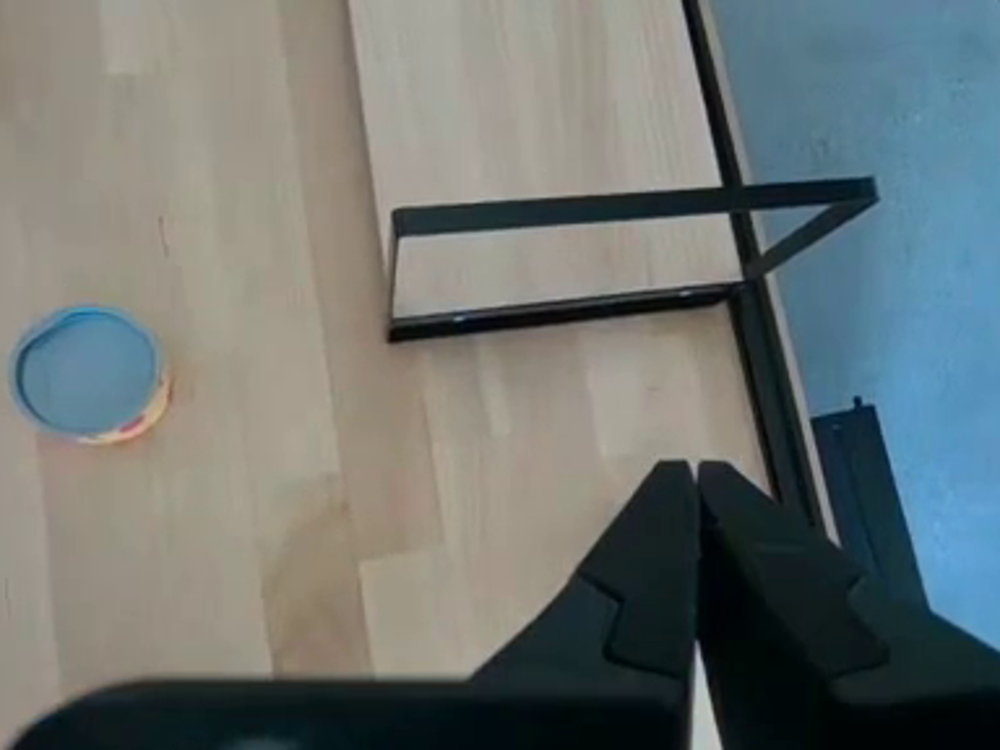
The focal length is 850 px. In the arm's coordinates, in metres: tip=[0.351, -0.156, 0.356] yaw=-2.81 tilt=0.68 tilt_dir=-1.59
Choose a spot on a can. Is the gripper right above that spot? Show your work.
Can: at (87, 368)
Going straight down, the gripper lands at: (436, 566)
Offset right in the image ~ -0.171 m
Offset up in the image ~ 0.089 m
Image right, in the arm's axes = (cos(yaw), sin(yaw)) = (cos(-2.81), sin(-2.81)) = (-0.946, -0.326)
Image up, in the arm's axes = (-sin(yaw), cos(yaw)) = (0.326, -0.946)
Move = offset right * image right + offset up * image up = -0.171 * (-0.946, -0.326) + 0.089 * (0.326, -0.946) = (0.191, -0.028) m
Target = tip + move = (0.351, -0.156) + (0.191, -0.028) = (0.542, -0.184) m
Length of the move = sqrt(0.191**2 + (-0.028)**2) = 0.193 m
Lined up (within 0.02 m)? 0.193 >= 0.02, so no
